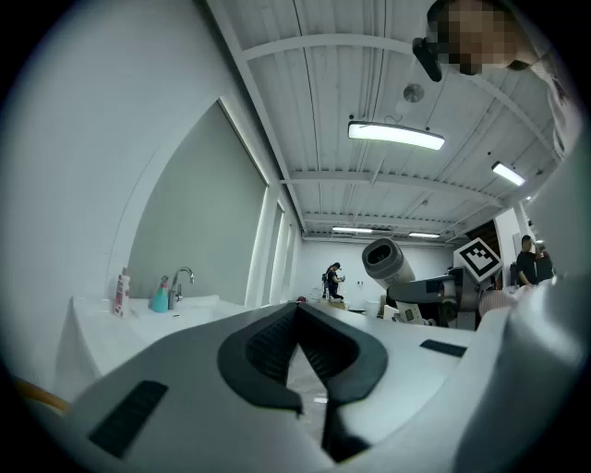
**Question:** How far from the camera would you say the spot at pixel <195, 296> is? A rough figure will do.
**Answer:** 3 feet or so.

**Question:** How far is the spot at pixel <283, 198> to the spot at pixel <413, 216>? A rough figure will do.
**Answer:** That's roughly 12 feet.

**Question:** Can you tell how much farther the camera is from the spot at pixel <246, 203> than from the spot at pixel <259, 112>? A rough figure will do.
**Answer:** Just about 2 feet.

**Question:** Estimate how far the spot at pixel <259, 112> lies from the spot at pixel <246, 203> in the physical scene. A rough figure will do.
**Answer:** About 4 feet.

